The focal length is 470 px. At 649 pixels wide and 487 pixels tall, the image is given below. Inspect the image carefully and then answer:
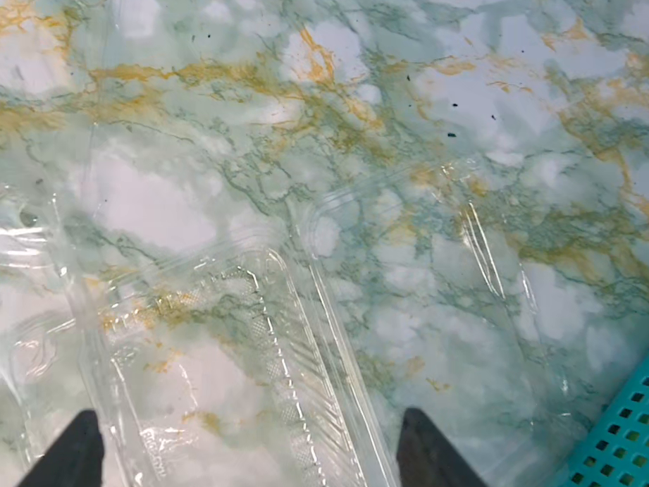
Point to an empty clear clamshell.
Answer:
[215,397]

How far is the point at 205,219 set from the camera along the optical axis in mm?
256

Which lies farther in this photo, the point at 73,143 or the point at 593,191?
the point at 593,191

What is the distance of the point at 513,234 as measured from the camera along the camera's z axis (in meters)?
0.309

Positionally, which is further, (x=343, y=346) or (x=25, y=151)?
(x=343, y=346)

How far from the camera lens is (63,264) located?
234mm

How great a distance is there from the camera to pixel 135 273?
0.804 ft

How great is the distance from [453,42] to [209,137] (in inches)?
6.35

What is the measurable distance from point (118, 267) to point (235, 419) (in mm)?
98

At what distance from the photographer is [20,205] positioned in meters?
0.226

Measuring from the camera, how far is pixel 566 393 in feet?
1.040

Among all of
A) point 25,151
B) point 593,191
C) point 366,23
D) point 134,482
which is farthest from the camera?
point 593,191

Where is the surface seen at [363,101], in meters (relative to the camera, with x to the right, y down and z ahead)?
(0.022, -0.080, 0.283)

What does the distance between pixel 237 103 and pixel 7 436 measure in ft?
0.665

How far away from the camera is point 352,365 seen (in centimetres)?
28.0

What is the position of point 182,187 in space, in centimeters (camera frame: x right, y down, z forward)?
(-7.8, -2.9, 25.2)

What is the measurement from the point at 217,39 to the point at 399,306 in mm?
177

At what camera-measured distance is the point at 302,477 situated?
272 millimetres
